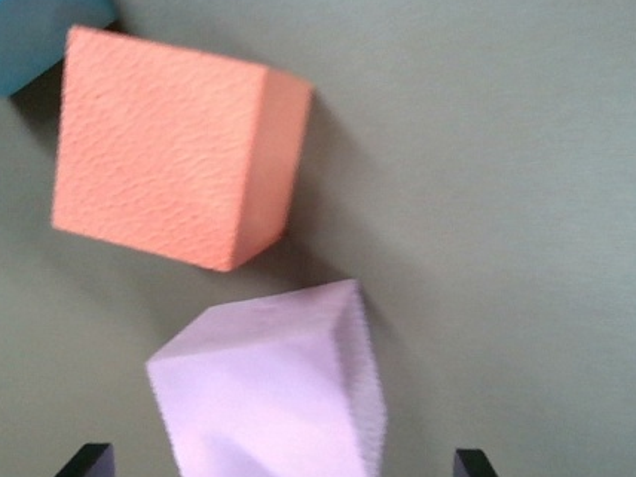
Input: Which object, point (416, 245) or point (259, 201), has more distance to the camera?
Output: point (416, 245)
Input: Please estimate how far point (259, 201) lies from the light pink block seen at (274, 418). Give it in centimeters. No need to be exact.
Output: 7
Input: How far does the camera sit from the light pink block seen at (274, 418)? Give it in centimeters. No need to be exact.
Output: 18
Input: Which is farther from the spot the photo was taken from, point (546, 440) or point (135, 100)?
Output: point (546, 440)
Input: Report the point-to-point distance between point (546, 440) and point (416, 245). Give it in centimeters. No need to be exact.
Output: 9
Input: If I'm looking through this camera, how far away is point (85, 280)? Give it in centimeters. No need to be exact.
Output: 25
